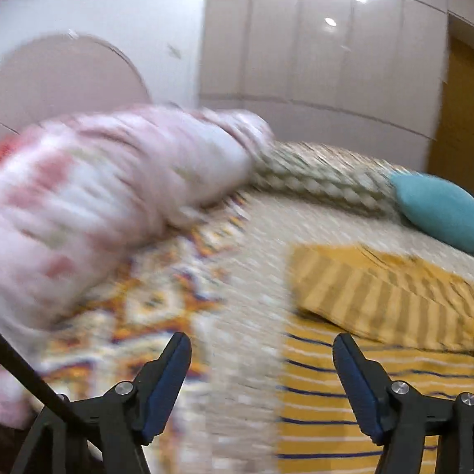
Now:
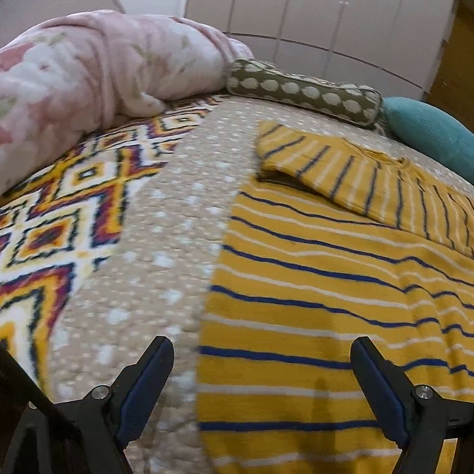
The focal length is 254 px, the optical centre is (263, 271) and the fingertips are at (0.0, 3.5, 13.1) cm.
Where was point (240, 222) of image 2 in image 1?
[290, 363]
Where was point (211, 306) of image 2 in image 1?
[280, 430]
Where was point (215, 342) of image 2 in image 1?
[286, 451]
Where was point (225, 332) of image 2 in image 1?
[290, 445]
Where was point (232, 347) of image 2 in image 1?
[295, 453]
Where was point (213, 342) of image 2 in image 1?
[285, 451]
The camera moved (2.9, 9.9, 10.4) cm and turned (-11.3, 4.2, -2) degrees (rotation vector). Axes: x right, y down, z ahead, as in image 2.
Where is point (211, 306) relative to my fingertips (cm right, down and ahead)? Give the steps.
In image 1: (280, 430)
Lens distortion: too large to triangulate
Estimated depth ≈ 15.7 cm
Right of the camera = (x - centre x) * depth / focal length = (211 - 263) * 15.7 / 254 = -3.2 cm
Down from the camera = (y - centre y) * depth / focal length = (306 - 271) * 15.7 / 254 = 2.2 cm
Offset = (right, down, depth) - fingertips = (-3.2, 2.2, 15.7) - (0.0, 3.5, 13.1) = (-3.2, -1.3, 2.6) cm
Between the fingers? no
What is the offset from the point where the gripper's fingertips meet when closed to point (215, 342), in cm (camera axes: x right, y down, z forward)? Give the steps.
In image 1: (286, 451)
Lens distortion: too large to triangulate
Estimated depth ≈ 14.3 cm
Right of the camera ≈ -2.8 cm
Down from the camera ≈ 4.2 cm
Offset = (right, down, depth) - fingertips = (-2.8, 4.2, 14.3) - (0.0, 3.5, 13.1) = (-2.8, 0.7, 1.2) cm
Between the fingers? maybe
